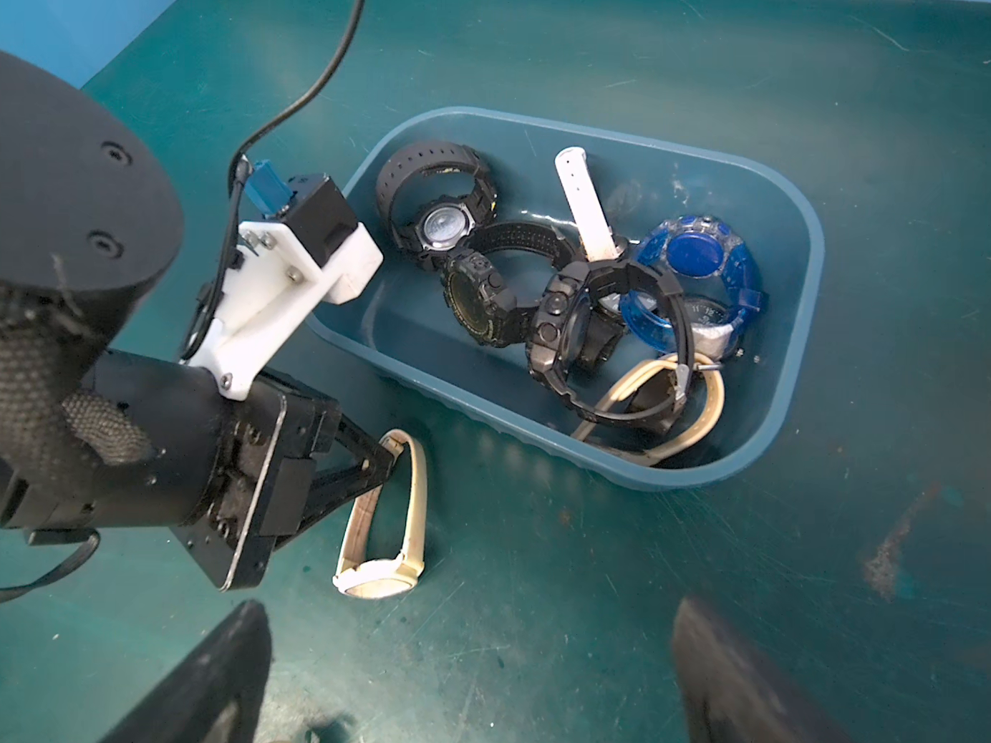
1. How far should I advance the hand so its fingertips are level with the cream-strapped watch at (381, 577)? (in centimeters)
10.9
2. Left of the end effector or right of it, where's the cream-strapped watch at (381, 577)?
left
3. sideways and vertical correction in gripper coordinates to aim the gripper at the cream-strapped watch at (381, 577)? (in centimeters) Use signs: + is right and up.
(-3.9, -10.7)
